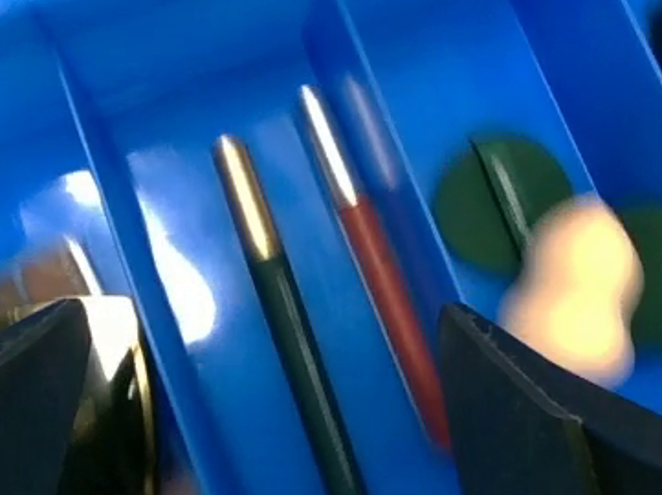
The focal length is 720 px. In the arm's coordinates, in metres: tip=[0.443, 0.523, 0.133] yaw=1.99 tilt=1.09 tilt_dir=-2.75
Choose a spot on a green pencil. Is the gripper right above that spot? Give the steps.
Green pencil: pixel (290, 323)
Where the gripper would land: (253, 345)
Offset right in the image ≈ 0.011 m
Offset up in the image ≈ 0.006 m
Image right, in the arm's axes = (cos(yaw), sin(yaw)) = (cos(1.99), sin(1.99)) = (-0.407, 0.913)
Image up, in the arm's axes = (-sin(yaw), cos(yaw)) = (-0.913, -0.407)
Move = offset right · image right + offset up · image up = 0.011 · (-0.407, 0.913) + 0.006 · (-0.913, -0.407) = (-0.010, 0.008) m
Target = tip + move = (0.443, 0.523) + (-0.010, 0.008) = (0.433, 0.531) m
Distance to move = √((-0.010)² + 0.008²) = 0.013 m
Lined up (within 0.02 m)? 0.013 < 0.02, so yes
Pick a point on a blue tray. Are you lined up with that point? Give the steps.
Blue tray: pixel (235, 2)
Where the gripper would land: (253, 345)
Offset right in the image ≈ -0.008 m
Offset up in the image ≈ 0.101 m
Image right, in the arm's axes = (cos(yaw), sin(yaw)) = (cos(1.99), sin(1.99)) = (-0.407, 0.913)
Image up, in the arm's axes = (-sin(yaw), cos(yaw)) = (-0.913, -0.407)
Move = offset right · image right + offset up · image up = -0.008 · (-0.407, 0.913) + 0.101 · (-0.913, -0.407) = (-0.089, -0.048) m
Target = tip + move = (0.443, 0.523) + (-0.089, -0.048) = (0.354, 0.475) m
Distance to move = √((-0.089)² + (-0.048)²) = 0.101 m
Lined up (within 0.02 m)? 0.101 ≥ 0.02, so no
